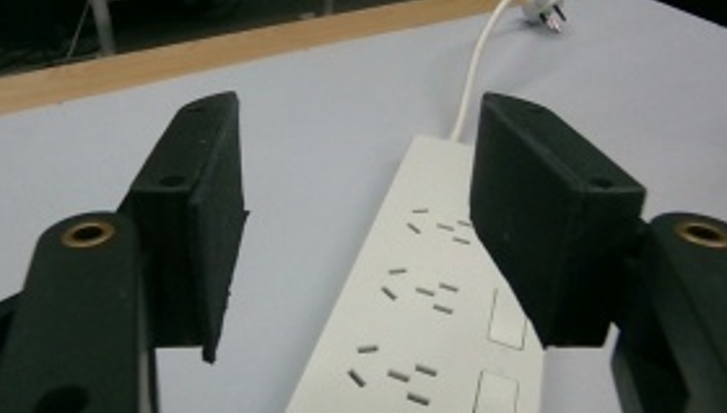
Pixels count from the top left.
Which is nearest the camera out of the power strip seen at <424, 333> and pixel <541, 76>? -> The power strip seen at <424, 333>.
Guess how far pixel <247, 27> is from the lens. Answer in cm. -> 201.3 cm.
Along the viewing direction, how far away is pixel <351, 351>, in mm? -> 227 mm.
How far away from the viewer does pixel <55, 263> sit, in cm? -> 6.7 cm.
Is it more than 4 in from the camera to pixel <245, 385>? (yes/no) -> Yes.
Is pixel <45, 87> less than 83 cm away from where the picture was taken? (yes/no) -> Yes.
